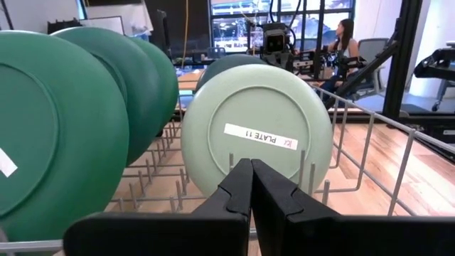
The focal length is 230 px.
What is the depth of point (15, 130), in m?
0.195
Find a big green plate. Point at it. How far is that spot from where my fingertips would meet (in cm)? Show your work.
Where the fingertips would meet: at (251, 170), depth ≈ 11.0 cm
Big green plate: at (130, 66), depth ≈ 34.0 cm
Ahead = object depth − fingertip depth = 34.0 − 11.0 = 23.0 cm
Right of the fingertips ≈ -15.8 cm
Down from the fingertips ≈ -11.4 cm
Distance = √(ahead² + right² + down²) = √(23.0² + (-15.8)² + (-11.4)²) = 30.1 cm
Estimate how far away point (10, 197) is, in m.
0.185
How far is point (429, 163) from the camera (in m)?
0.391
